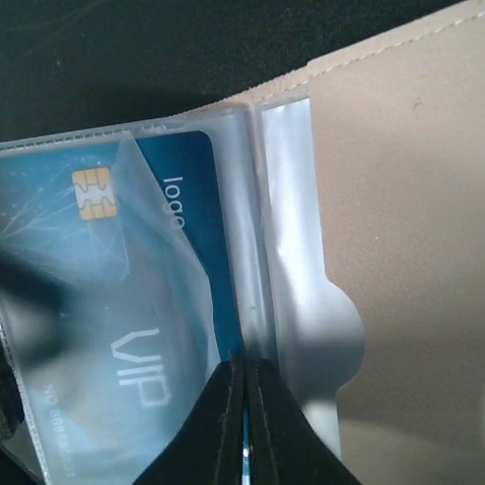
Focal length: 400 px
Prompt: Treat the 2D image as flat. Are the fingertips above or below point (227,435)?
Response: In the 2D image, the fingertips are above point (227,435).

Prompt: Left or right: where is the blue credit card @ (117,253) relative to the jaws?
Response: Hmm, left.

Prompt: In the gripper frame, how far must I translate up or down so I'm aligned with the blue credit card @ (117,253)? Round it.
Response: Approximately 1 inch up.

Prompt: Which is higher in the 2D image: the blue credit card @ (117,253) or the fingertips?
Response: The blue credit card @ (117,253) is higher in the 2D image.

